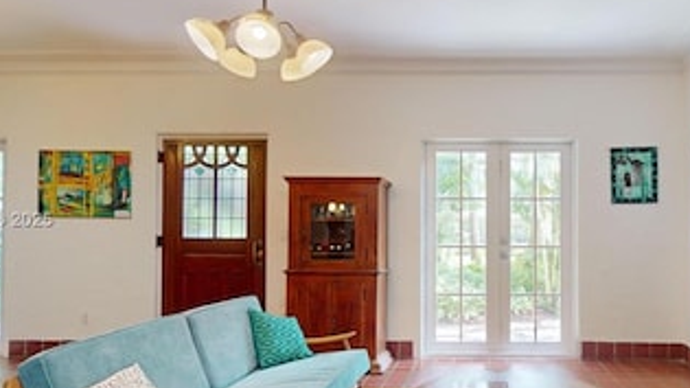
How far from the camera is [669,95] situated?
14.6ft

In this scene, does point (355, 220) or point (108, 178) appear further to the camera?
point (108, 178)

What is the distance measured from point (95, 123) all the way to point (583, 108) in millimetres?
4399

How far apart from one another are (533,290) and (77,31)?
429 centimetres

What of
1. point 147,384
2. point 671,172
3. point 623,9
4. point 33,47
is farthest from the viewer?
point 33,47

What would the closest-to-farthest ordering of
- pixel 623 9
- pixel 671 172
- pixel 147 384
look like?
pixel 147 384 < pixel 623 9 < pixel 671 172

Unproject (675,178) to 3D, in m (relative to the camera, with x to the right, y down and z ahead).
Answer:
(2.92, -0.15, 4.39)

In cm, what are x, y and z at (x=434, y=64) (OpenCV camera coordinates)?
(84, -115, 496)

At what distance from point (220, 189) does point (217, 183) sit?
64 mm

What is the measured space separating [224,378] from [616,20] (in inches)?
136

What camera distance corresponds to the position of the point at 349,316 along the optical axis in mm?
4665

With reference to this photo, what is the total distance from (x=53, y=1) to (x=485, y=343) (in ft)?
13.7

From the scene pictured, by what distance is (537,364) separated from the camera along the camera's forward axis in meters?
4.45

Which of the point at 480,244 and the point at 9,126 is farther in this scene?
the point at 9,126

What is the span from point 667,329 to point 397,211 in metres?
2.63

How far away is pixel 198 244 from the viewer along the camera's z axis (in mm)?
5481

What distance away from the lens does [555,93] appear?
4729 millimetres

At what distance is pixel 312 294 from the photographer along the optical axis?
476 centimetres

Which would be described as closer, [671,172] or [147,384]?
[147,384]

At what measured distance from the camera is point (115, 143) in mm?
5655

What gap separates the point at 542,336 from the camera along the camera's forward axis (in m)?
4.78

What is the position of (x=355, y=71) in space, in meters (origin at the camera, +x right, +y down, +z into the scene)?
(0.16, -1.10, 5.16)

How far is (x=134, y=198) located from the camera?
5.58 m
